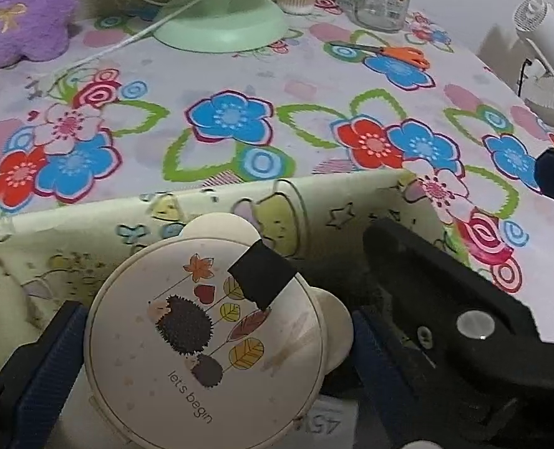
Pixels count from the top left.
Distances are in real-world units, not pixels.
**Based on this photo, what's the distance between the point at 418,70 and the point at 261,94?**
0.209 metres

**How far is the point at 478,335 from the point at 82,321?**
I'd say 0.103 metres.

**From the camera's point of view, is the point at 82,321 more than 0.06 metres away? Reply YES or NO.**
YES

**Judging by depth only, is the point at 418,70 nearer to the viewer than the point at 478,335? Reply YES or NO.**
NO

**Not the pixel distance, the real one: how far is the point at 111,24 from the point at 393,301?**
I get 0.515 metres.

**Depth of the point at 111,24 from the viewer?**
I'd estimate 0.431 metres.

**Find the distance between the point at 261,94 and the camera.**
Somewhere near 0.346 metres.

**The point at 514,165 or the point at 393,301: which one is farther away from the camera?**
The point at 514,165, it's more distant.

